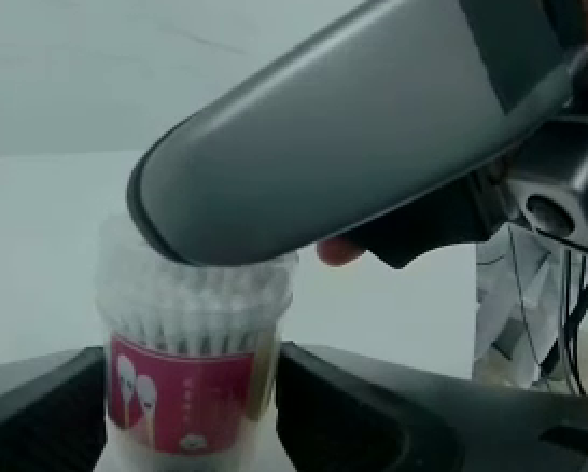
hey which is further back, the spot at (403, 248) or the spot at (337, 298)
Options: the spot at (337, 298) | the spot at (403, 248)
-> the spot at (337, 298)
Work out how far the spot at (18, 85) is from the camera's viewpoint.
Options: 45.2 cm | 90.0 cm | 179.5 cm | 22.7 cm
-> 45.2 cm
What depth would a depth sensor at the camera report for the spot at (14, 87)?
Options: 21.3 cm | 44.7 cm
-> 44.7 cm
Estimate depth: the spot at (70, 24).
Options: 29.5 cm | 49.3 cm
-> 49.3 cm
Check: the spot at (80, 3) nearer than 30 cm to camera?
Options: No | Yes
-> No
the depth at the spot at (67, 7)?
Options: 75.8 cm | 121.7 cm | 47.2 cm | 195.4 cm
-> 47.2 cm
